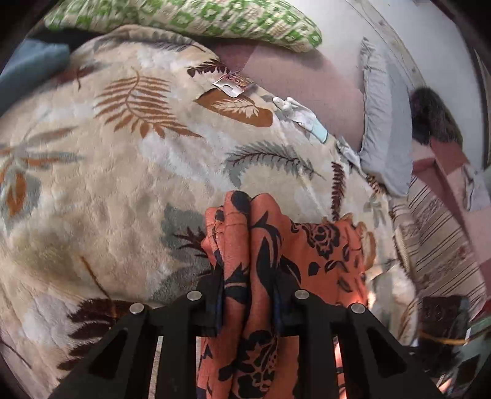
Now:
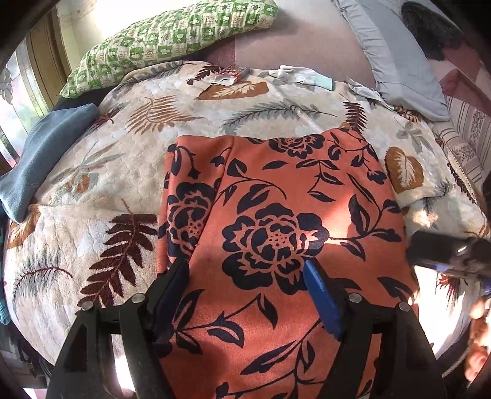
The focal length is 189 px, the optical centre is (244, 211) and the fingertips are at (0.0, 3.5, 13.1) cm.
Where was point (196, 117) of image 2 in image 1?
[194, 133]
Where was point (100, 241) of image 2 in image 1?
[62, 330]
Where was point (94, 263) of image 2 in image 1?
[63, 361]
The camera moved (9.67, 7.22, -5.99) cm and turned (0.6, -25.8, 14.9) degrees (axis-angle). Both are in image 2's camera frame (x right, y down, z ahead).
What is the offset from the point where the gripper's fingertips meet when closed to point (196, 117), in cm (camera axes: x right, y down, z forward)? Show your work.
Match in image 1: (194, 133)
Lens distortion: noticeable, but triangulation still works here
Without the rotation = (194, 133) rotated by (-0.6, 25.8, -14.9) degrees = (262, 142)
Disparity in x = 262 − 196 = 66 px
Pixels from centre = 262 − 244 = 18 px
Depth = (focal length × move right − pixels from centre × move ahead) ÷ disparity = (189 × 9.67 − 18 × (-5.99)) ÷ 66 = (1827.63 − (-107.82)) ÷ 66 = 1935.45 ÷ 66 = 29.3 cm
Right of the camera ≈ -8.4 cm
Down from the camera ≈ -16.3 cm
Offset = (right, down, depth) − fingertips = (-8.4, -16.3, 29.3) − (0.0, 3.5, 13.1) = (-8.4, -19.8, 16.2) cm
Between the fingers? no
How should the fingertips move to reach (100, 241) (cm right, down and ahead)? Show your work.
Match in image 1: (62, 330)
Lens distortion: noticeable, but triangulation still works here
Without the rotation = (62, 330) rotated by (-0.6, 25.8, -14.9) degrees = (207, 330)
Disparity in x = 207 − 100 = 107 px
Pixels from centre = 207 − 244 = -37 px
Depth = (focal length × move right − pixels from centre × move ahead) ÷ disparity = (189 × 9.67 − (-37) × (-5.99)) ÷ 107 = (1827.63 − 221.63) ÷ 107 = 1606 ÷ 107 = 15.0 cm
Right of the camera ≈ -14.8 cm
Down from the camera ≈ 3.1 cm
Offset = (right, down, depth) − fingertips = (-14.8, 3.1, 15.0) − (0.0, 3.5, 13.1) = (-14.8, -0.4, 1.9) cm
Between the fingers? no
